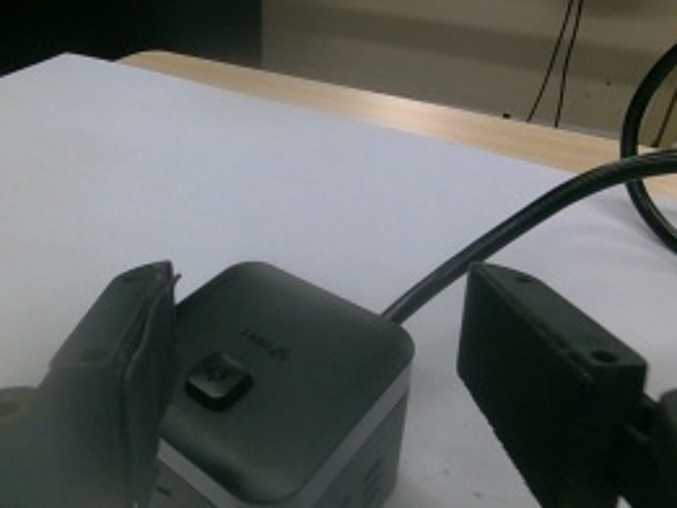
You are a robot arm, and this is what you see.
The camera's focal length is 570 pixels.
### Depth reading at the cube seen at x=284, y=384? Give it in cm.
12.5 cm

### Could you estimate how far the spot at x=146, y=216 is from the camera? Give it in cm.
28.8 cm

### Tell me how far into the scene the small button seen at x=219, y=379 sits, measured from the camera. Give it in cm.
12.3 cm

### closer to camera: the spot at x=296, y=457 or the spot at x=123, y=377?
The spot at x=123, y=377

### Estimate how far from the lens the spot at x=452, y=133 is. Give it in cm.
41.3 cm

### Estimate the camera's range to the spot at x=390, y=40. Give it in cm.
145.0 cm

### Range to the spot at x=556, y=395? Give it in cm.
7.5 cm

